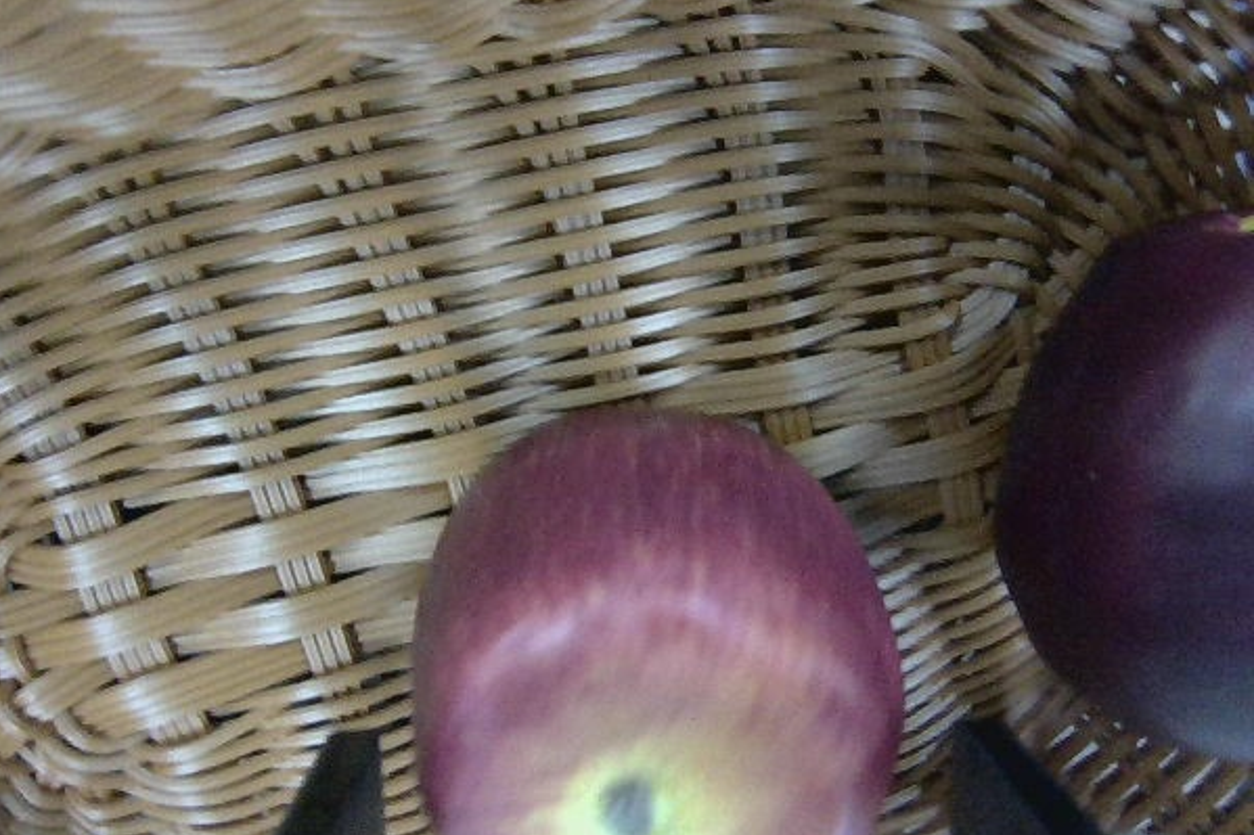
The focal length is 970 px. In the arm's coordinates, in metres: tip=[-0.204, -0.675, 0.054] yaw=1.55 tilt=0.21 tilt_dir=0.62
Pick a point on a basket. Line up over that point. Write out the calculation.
Basket: at (438, 317)
Where the gripper would land: (662, 756)
Gap right in the image ≈ -0.033 m
Gap up in the image ≈ 0.069 m
Image right, in the arm's axes = (cos(yaw), sin(yaw)) = (cos(1.55), sin(1.55)) = (0.021, 1.000)
Image up, in the arm's axes = (-sin(yaw), cos(yaw)) = (-1.000, 0.021)
Move = gap right · image right + gap up · image up = -0.033 · (0.021, 1.000) + 0.069 · (-1.000, 0.021) = (-0.070, -0.032) m
Target = tip + move = (-0.204, -0.675) + (-0.070, -0.032) = (-0.274, -0.707) m
Distance to move = √((-0.070)² + (-0.032)²) = 0.077 m
Lined up already (within 0.02 m)? 0.077 ≥ 0.02, so no
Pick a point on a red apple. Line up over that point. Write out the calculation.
Red apple: at (658, 693)
Where the gripper would land: (662, 756)
Gap right in the image ≈ -0.006 m
Gap up in the image ≈ 0.029 m
Image right, in the arm's axes = (cos(yaw), sin(yaw)) = (cos(1.55), sin(1.55)) = (0.021, 1.000)
Image up, in the arm's axes = (-sin(yaw), cos(yaw)) = (-1.000, 0.021)
Move = gap right · image right + gap up · image up = -0.006 · (0.021, 1.000) + 0.029 · (-1.000, 0.021) = (-0.029, -0.005) m
Target = tip + move = (-0.204, -0.675) + (-0.029, -0.005) = (-0.233, -0.680) m
Distance to move = √((-0.029)² + (-0.005)²) = 0.029 m
Lined up already (within 0.02 m)? 0.029 ≥ 0.02, so no
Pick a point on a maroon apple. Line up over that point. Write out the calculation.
Maroon apple: at (1150, 486)
Where the gripper would land: (662, 756)
Gap right in the image ≈ 0.065 m
Gap up in the image ≈ 0.050 m
Image right, in the arm's axes = (cos(yaw), sin(yaw)) = (cos(1.55), sin(1.55)) = (0.021, 1.000)
Image up, in the arm's axes = (-sin(yaw), cos(yaw)) = (-1.000, 0.021)
Move = gap right · image right + gap up · image up = 0.065 · (0.021, 1.000) + 0.050 · (-1.000, 0.021) = (-0.049, 0.066) m
Target = tip + move = (-0.204, -0.675) + (-0.049, 0.066) = (-0.253, -0.609) m
Distance to move = √((-0.049)² + 0.066²) = 0.082 m
Lined up already (within 0.02 m)? 0.082 ≥ 0.02, so no
